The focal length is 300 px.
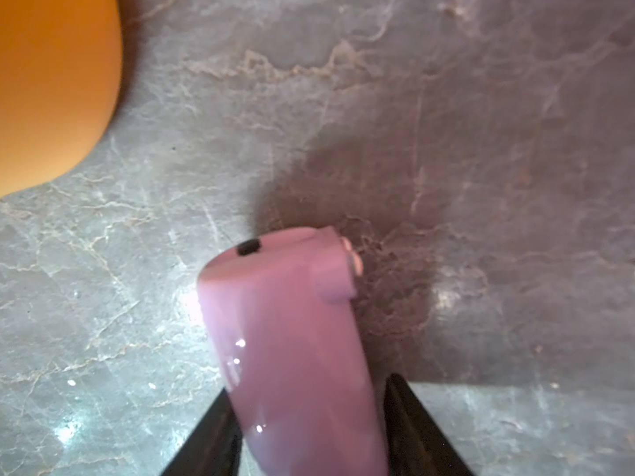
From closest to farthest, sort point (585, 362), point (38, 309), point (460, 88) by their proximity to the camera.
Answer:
1. point (460, 88)
2. point (585, 362)
3. point (38, 309)

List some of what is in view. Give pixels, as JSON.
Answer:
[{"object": "lilac flashlight", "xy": [298, 357]}]

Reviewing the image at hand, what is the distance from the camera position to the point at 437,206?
0.273 feet

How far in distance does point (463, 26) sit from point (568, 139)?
0.120ft

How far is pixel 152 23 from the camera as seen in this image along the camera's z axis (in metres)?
0.08

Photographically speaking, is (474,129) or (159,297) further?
(159,297)

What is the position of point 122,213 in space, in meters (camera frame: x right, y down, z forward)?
(-0.064, -0.008, 0.097)

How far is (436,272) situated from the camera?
9.0cm

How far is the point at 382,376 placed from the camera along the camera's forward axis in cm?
10.5

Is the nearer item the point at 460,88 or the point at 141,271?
the point at 460,88

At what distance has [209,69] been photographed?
0.258ft

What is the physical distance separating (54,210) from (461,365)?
14.5 cm

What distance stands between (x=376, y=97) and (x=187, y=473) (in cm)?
9.4

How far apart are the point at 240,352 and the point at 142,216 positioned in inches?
2.19

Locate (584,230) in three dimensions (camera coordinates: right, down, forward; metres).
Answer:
(0.071, -0.002, 0.081)

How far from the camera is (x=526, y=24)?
67 millimetres

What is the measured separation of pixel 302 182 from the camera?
8.6 cm

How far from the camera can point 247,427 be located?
79 millimetres
